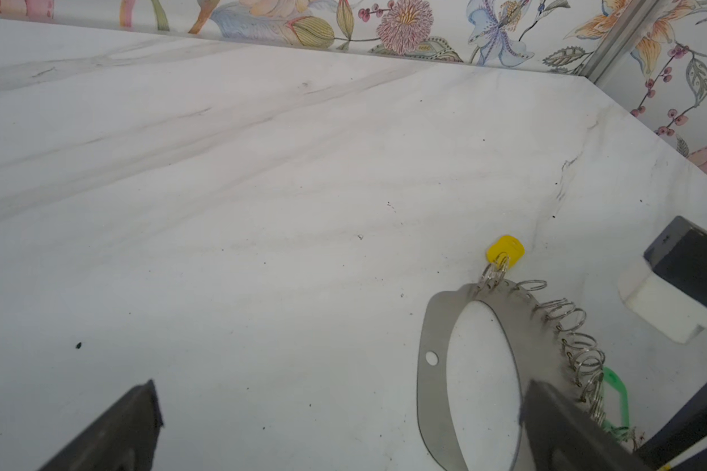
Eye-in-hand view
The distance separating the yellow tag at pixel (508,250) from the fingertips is 27.8 cm.
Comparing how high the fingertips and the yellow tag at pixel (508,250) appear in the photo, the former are lower.
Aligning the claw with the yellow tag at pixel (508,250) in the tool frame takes 14.8 cm to the right and 10.4 cm down.
